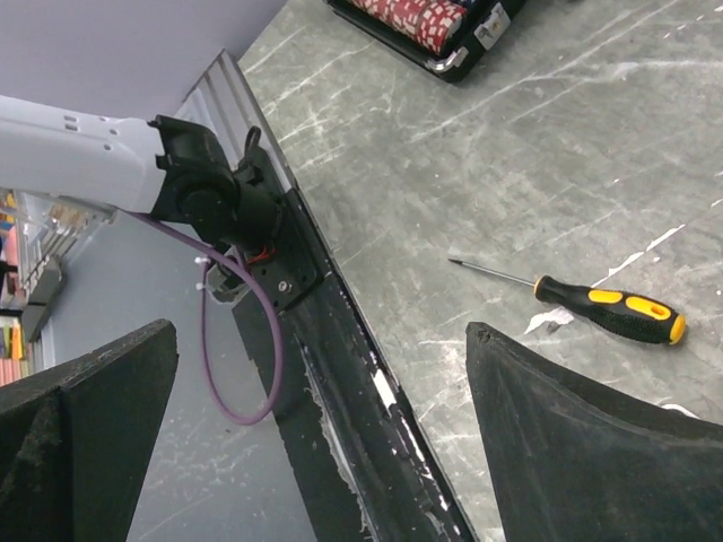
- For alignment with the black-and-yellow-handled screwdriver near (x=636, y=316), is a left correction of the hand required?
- no
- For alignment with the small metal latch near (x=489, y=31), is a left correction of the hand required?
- no
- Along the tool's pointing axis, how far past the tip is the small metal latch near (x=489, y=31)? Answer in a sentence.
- In the gripper's forward direction, the gap from the tips to the small metal latch near (x=489, y=31) measures 308 millimetres.
